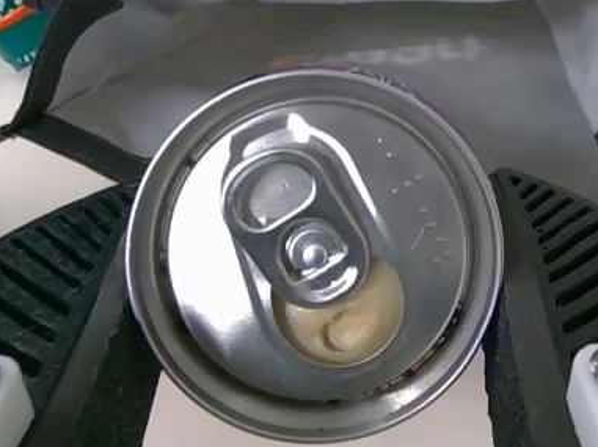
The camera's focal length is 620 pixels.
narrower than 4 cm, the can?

no

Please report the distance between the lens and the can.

8.6 cm

